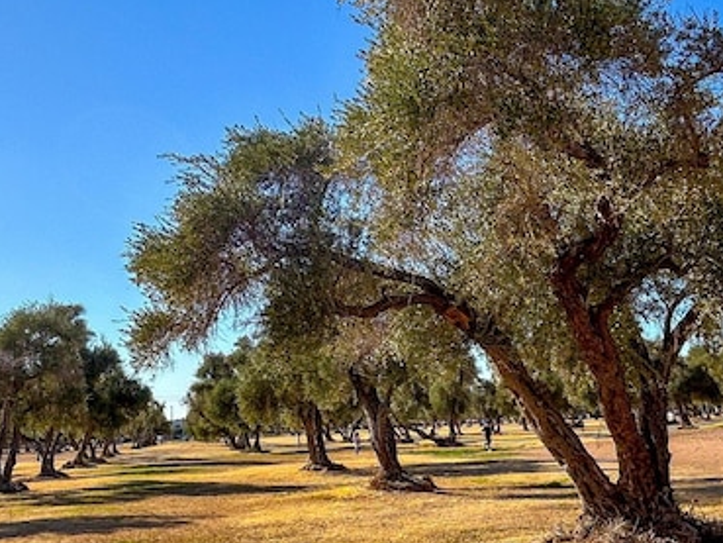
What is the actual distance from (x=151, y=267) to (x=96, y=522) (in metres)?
14.7

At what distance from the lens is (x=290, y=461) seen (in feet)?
215

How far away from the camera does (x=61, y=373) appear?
43467mm

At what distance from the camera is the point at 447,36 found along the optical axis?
988 cm

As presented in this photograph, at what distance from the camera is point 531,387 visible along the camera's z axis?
49.7ft

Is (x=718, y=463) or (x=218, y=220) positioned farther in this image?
(x=718, y=463)

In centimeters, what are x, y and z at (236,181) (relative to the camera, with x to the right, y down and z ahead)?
(-217, -156, 1438)

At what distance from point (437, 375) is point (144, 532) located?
9001 mm

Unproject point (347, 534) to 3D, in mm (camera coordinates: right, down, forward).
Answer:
(-328, 6124, 19612)

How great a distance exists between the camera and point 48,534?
22.8 meters

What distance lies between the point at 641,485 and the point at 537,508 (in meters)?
8.40

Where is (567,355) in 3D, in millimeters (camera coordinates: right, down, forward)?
(4695, 1921, 19273)

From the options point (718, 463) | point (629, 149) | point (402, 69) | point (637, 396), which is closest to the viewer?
point (402, 69)

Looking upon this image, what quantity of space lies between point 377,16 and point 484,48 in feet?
7.19

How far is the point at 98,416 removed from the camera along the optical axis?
202ft

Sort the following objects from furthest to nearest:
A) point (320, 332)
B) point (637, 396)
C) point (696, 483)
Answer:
point (696, 483) > point (637, 396) > point (320, 332)

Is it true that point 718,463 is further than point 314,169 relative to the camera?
Yes

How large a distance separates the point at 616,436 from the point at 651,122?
588cm

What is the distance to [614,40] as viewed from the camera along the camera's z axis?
10.6 metres

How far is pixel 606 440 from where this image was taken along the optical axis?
71770mm

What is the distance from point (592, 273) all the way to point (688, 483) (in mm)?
17359

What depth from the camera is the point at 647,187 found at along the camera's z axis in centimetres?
1187
